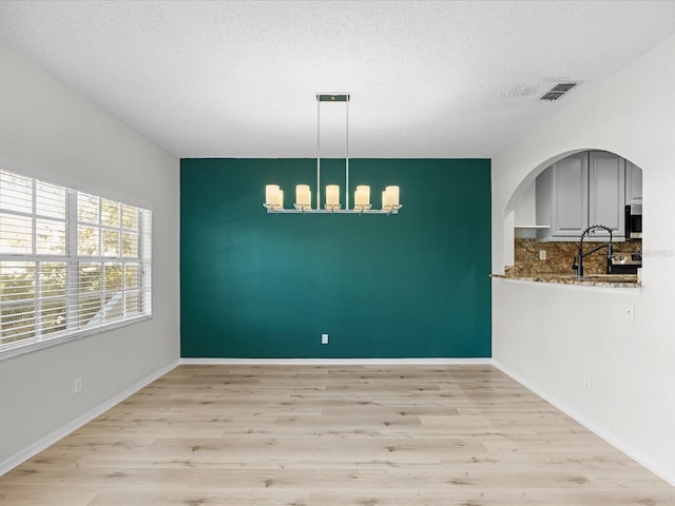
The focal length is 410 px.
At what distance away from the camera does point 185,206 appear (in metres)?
5.20

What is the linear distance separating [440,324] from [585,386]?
2.04 meters

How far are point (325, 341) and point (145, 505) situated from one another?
311cm

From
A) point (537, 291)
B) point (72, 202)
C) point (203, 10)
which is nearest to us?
point (203, 10)

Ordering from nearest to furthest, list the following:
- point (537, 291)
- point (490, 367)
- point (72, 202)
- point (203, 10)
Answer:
point (203, 10), point (72, 202), point (537, 291), point (490, 367)

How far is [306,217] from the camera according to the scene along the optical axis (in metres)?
5.18

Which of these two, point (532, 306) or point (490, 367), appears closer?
point (532, 306)

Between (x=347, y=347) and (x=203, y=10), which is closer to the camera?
(x=203, y=10)

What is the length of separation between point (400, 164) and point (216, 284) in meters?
2.77

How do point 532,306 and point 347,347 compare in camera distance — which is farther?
point 347,347

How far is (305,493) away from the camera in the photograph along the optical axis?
231cm

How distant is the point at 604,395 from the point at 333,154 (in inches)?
143

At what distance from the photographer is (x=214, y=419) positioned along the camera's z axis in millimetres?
3379

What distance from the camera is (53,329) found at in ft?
9.71

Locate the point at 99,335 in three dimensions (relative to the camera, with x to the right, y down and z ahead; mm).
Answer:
(-2015, 701, 3471)

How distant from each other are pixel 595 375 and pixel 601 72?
87.3 inches

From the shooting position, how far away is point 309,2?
209cm

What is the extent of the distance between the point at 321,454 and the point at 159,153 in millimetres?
3668

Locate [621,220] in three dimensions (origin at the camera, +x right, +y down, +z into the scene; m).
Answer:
(3.14, -0.36, 4.53)

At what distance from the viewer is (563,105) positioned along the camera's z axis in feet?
11.3

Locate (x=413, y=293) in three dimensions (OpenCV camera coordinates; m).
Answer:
(0.97, 0.51, 5.18)

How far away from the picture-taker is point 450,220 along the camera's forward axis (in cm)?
520

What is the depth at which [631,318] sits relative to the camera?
2.75m
